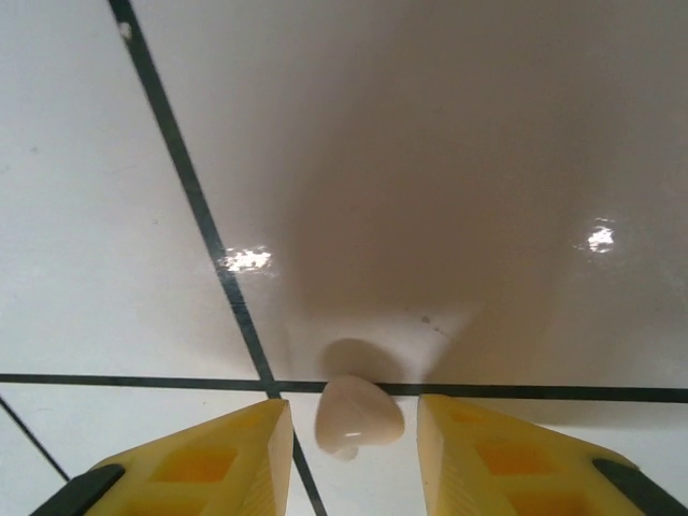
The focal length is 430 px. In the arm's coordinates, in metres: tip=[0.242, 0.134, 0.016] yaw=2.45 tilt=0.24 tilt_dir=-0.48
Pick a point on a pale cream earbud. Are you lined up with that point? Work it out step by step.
Pale cream earbud: at (357, 416)
Going straight down, the gripper lands at: (353, 419)
Error right in the picture ≈ 0.001 m
Error up in the picture ≈ 0.003 m
Picture right, in the arm's axes = (cos(yaw), sin(yaw)) = (cos(2.45), sin(2.45)) = (-0.770, 0.638)
Picture up, in the arm's axes = (-sin(yaw), cos(yaw)) = (-0.638, -0.770)
Move = error right · picture right + error up · picture up = 0.001 · (-0.770, 0.638) + 0.003 · (-0.638, -0.770) = (-0.003, -0.002) m
New position = tip + move = (0.242, 0.134) + (-0.003, -0.002) = (0.239, 0.132) m
Length of the move = √((-0.003)² + (-0.002)²) = 0.004 m
Lined up (within 0.02 m)? 0.004 < 0.02, so yes
